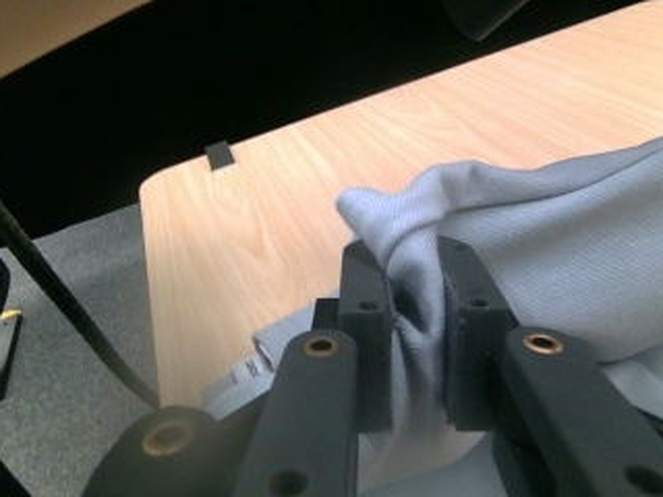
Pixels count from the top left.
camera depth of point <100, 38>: 115 cm
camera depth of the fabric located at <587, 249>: 11 cm
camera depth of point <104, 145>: 130 cm
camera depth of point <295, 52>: 127 cm
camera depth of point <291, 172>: 36 cm
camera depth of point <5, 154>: 126 cm
